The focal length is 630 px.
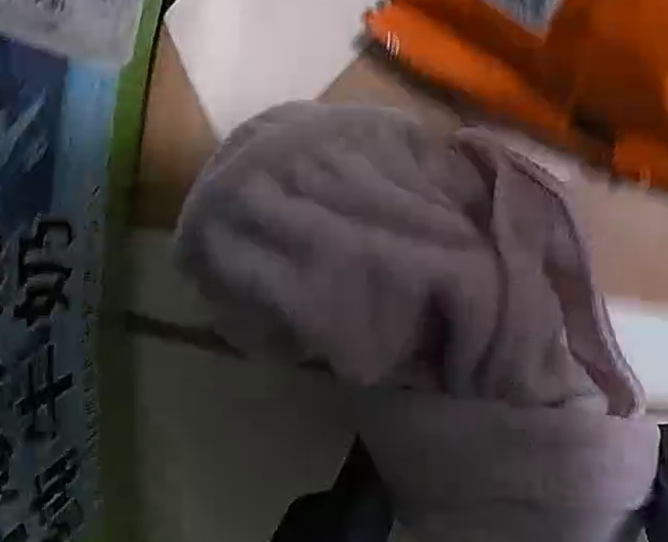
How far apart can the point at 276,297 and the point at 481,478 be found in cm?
4.2

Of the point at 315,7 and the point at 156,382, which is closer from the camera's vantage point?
the point at 315,7

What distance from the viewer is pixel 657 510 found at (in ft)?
0.300

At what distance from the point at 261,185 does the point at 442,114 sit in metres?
0.037

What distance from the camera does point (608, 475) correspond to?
87mm

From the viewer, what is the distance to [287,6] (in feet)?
0.369

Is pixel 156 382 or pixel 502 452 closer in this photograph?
pixel 502 452

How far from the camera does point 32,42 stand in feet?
0.288

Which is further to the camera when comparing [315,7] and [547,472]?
[315,7]

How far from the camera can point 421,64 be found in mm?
100

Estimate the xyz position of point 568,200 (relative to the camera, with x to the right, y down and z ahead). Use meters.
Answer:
(0.034, -0.010, 0.087)

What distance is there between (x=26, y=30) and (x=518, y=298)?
87 mm

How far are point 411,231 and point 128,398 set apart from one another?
8.3 cm

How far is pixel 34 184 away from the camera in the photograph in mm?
97

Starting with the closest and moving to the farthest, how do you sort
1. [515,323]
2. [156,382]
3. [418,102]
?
[515,323] < [418,102] < [156,382]

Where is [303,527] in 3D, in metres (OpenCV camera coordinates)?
(-0.006, 0.038, 0.090)

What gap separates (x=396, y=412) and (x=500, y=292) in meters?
0.025

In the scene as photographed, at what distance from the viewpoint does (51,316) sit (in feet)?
0.355

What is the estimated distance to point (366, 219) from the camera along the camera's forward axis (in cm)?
9.2

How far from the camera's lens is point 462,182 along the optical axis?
92mm

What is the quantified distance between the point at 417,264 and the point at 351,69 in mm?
43

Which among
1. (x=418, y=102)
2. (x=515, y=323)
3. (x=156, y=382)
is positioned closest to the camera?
(x=515, y=323)

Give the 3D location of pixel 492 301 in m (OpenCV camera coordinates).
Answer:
(0.023, 0.004, 0.088)
